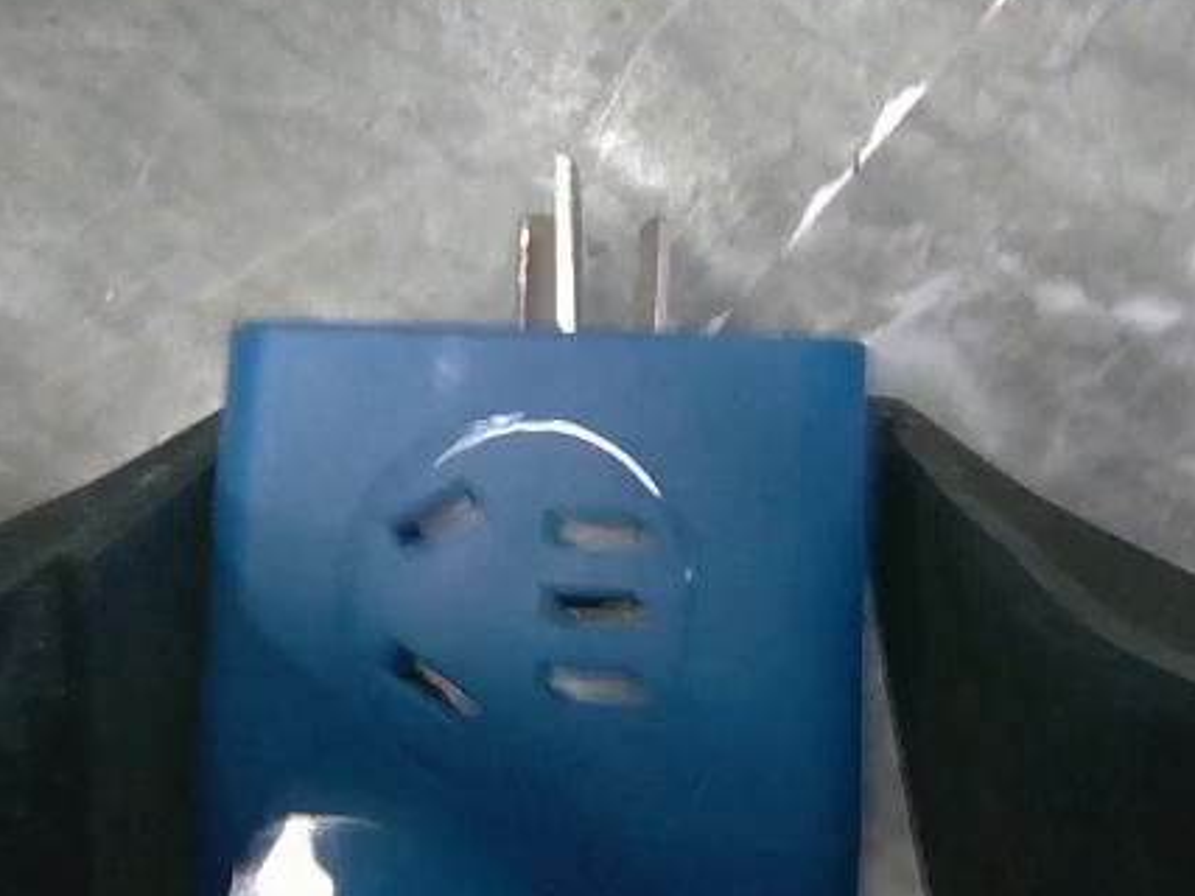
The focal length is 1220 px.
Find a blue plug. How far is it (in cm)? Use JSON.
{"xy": [533, 639], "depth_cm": 10.3}
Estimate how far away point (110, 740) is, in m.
0.097
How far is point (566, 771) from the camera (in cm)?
10.1
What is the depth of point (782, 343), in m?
0.106
